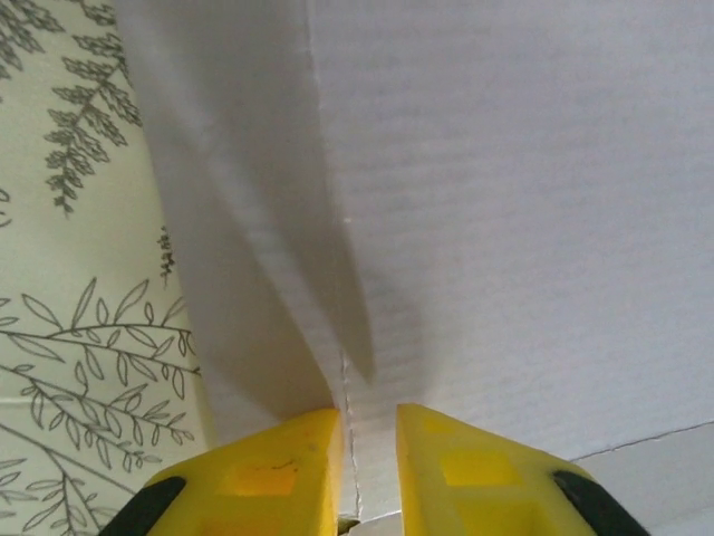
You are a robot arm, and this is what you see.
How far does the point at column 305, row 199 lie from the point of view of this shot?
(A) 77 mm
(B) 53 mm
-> A
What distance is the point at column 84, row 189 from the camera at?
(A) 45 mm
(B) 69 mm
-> B
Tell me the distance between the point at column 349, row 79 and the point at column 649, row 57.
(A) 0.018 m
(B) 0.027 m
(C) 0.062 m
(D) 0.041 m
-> C
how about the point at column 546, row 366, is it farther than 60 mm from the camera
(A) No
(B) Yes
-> B
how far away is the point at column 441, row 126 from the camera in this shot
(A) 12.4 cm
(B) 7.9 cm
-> B
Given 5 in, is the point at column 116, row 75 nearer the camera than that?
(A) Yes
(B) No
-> A
